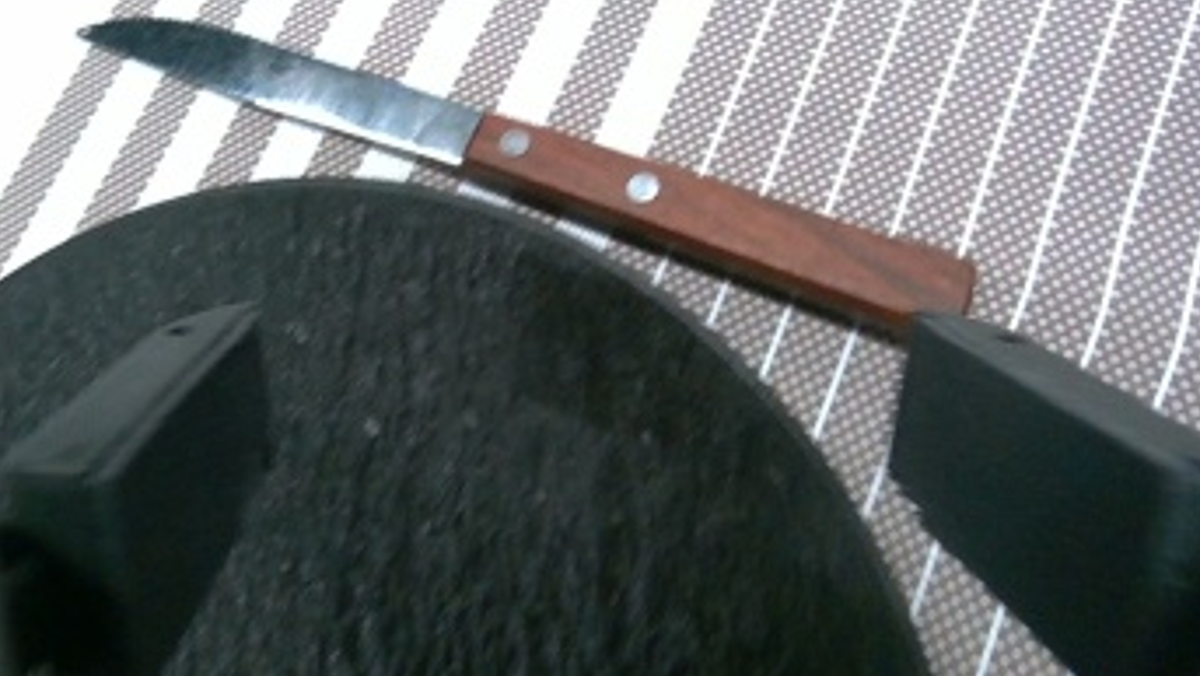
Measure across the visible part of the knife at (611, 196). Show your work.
Real size ≈ 20.4 cm
Edges: (82, 31), (967, 307)
Size in pixels = √((967 - 82)² + (307 - 31)²) = 927 px
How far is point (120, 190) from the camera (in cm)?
17.4
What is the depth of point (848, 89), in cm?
15.6
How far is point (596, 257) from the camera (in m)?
0.130
